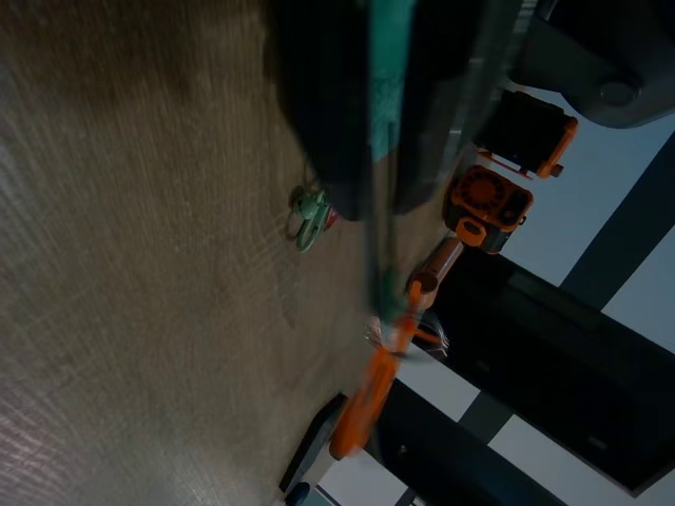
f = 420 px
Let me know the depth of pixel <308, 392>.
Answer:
18.8 inches
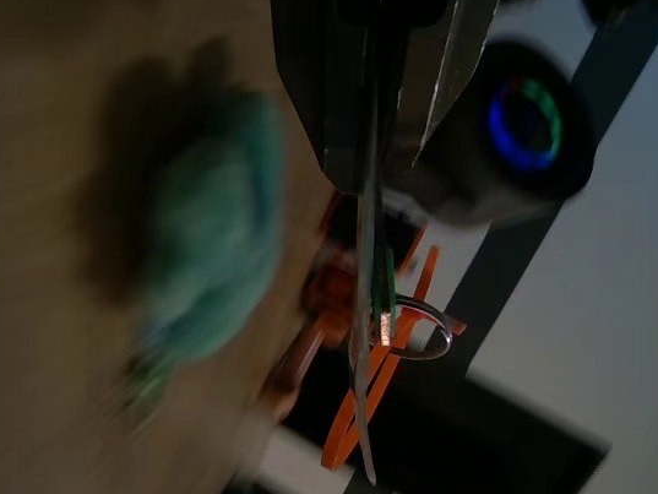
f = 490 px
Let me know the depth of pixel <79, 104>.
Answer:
4.6 inches
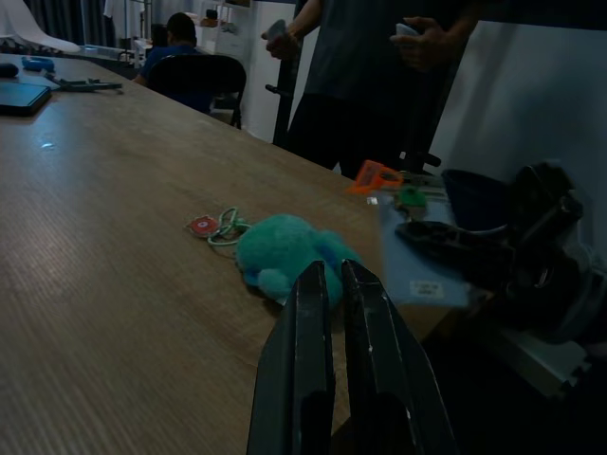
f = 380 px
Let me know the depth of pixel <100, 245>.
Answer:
12.3 inches
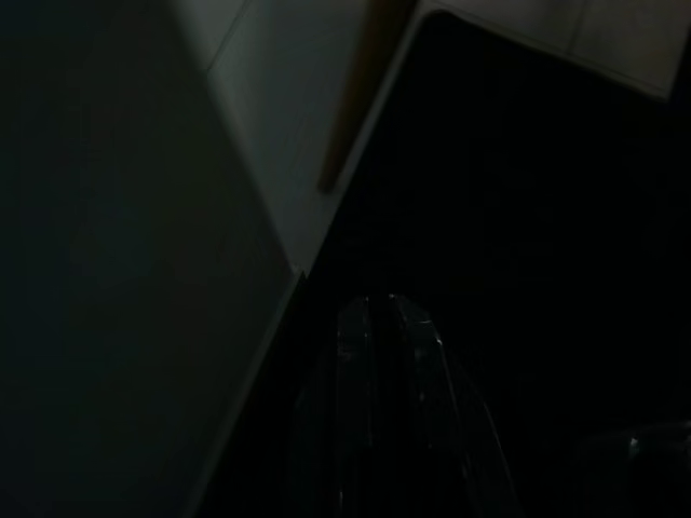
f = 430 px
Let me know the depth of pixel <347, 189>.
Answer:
29.4 inches
